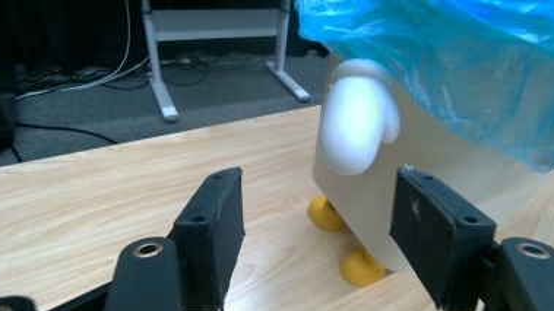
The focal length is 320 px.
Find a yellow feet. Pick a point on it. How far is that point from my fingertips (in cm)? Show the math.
Where the fingertips would meet: pixel (314, 197), depth: about 11.4 cm
Yellow feet: pixel (363, 272), depth: about 30.5 cm
Ahead = object depth - fingertip depth = 30.5 - 11.4 = 19.1 cm
Right of the fingertips: about 6.3 cm
Down from the fingertips: about 8.5 cm
Distance = sqrt(ahead^2 + right^2 + down^2) = sqrt(19.1^2 + 6.3^2 + 8.5^2) = 21.8 cm
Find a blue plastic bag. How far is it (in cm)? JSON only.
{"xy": [491, 60], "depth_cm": 11.5}
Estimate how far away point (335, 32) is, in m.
0.139
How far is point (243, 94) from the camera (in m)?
1.801
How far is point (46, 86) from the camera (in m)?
1.597
